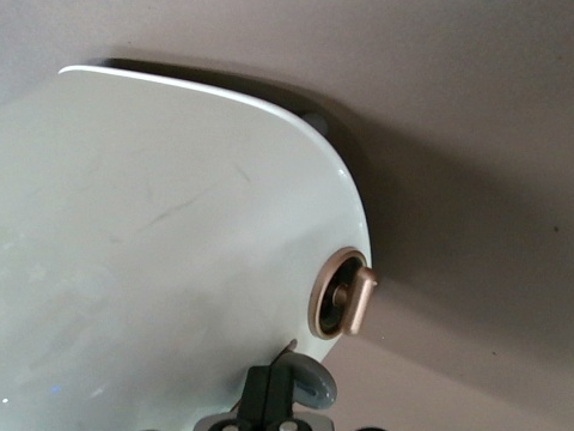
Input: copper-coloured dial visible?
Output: Yes
